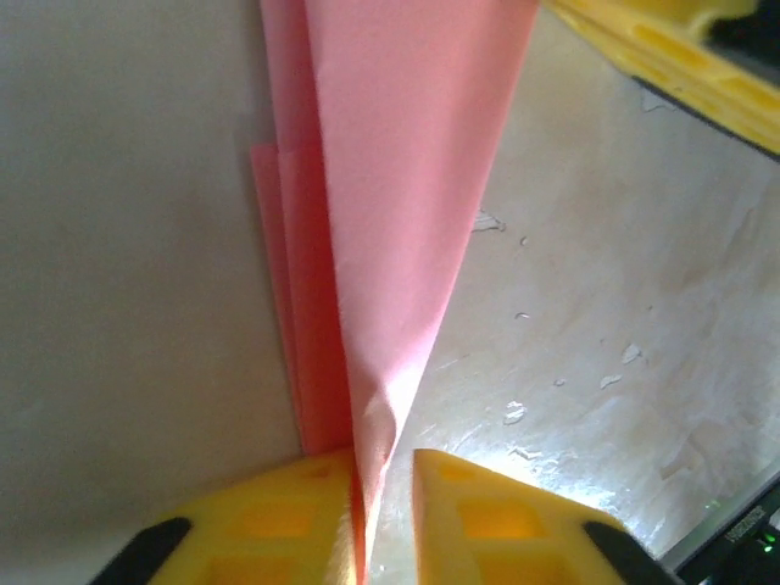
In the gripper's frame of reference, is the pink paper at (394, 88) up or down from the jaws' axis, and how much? For the arm to point straight at the pink paper at (394, 88), its up/down shift in the gripper's frame is 2.7 in up.
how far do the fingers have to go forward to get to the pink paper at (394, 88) Counting only the direction the gripper points, the pink paper at (394, 88) is ahead of the jaw tips by 0.2 in.
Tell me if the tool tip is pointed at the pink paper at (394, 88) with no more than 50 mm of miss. No.
